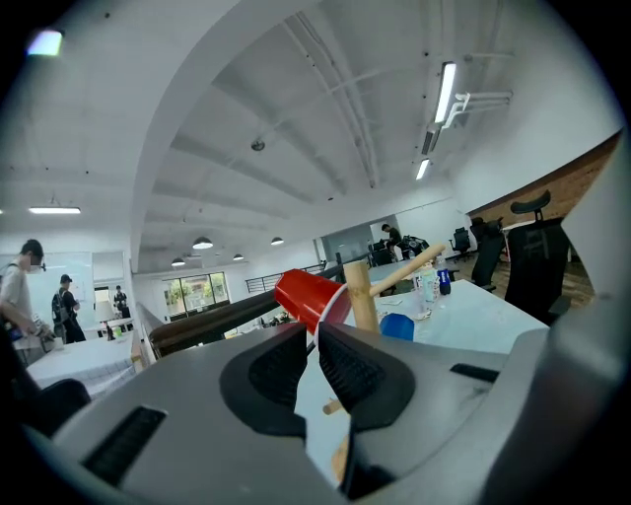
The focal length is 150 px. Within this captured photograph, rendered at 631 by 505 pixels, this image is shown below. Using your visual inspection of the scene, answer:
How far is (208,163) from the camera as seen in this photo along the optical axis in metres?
2.636

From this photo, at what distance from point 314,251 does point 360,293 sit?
19.984 ft

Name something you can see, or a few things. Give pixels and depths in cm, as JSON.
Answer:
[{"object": "cup", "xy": [309, 297], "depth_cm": 14.6}, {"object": "post", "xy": [361, 295], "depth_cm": 12.6}]

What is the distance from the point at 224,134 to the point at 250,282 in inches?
245.50

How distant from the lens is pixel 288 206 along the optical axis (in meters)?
5.933

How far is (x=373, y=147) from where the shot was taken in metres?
3.198

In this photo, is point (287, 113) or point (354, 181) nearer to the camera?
point (287, 113)

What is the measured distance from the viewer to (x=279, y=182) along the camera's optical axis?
4376mm

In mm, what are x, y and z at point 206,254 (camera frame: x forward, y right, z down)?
(5541, -4554, 317)

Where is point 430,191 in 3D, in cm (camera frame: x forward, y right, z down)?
(438.1, 420.6, -201.3)

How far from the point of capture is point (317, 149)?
3.262 meters

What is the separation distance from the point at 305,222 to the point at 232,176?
363.7 cm

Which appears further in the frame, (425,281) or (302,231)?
(302,231)

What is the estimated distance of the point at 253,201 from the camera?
4.822 meters

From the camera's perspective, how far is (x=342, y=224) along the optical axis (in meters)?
5.813

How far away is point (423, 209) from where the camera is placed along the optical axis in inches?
177.43

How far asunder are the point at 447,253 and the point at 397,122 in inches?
169.66

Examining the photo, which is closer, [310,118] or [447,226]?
[310,118]
